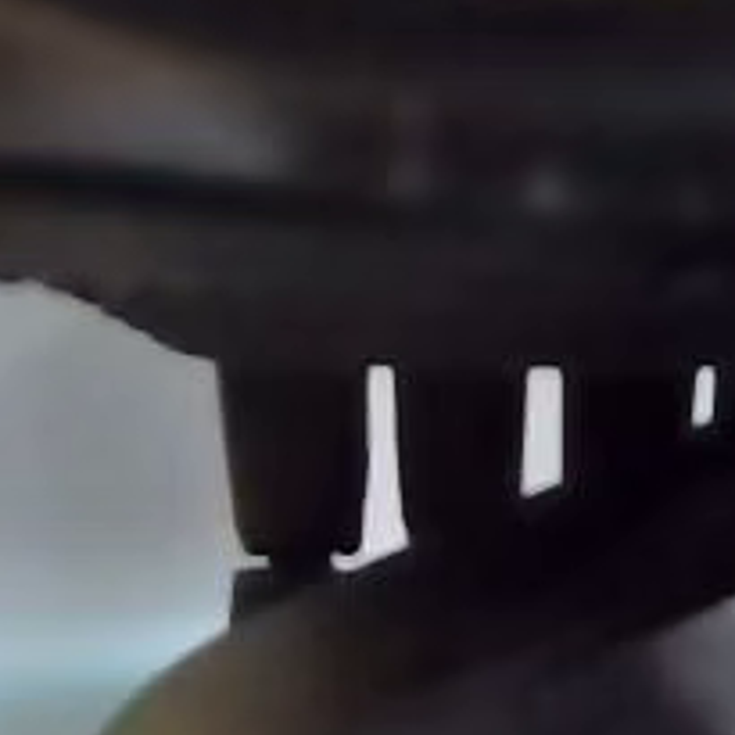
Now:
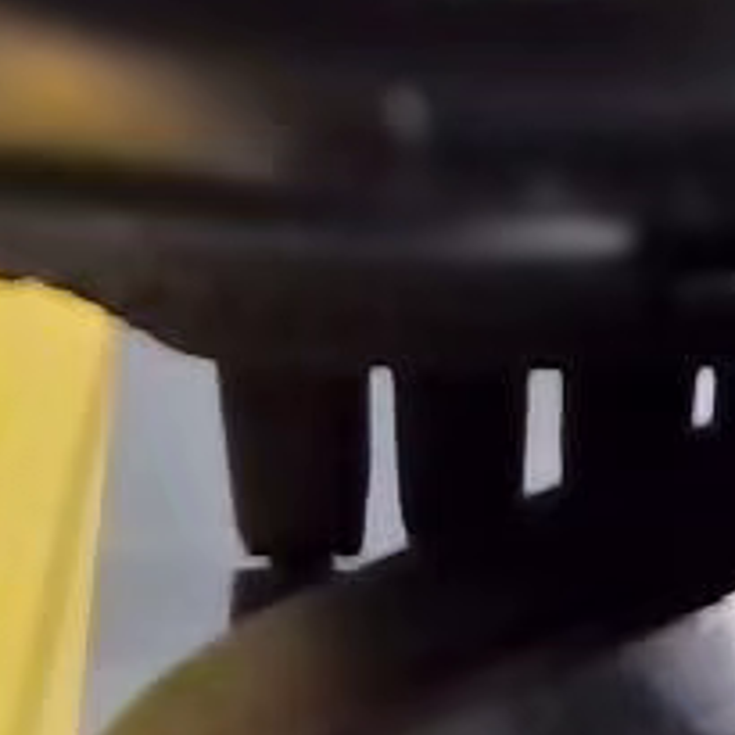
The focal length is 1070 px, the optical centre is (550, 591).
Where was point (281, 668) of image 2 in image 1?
on the gripper
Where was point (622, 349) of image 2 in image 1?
on the gripper
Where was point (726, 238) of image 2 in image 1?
on the gripper
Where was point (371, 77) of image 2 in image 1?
on the gripper
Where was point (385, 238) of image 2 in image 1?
on the gripper
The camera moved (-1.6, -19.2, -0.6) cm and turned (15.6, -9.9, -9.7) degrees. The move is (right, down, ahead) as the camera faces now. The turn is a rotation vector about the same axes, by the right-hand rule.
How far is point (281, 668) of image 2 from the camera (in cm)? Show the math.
In image 1: it moves with the camera, so can't triangulate
Depth by eye ~ 7.9 cm
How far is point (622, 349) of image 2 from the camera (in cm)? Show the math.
In image 1: it moves with the camera, so can't triangulate
Depth by eye ~ 6.8 cm
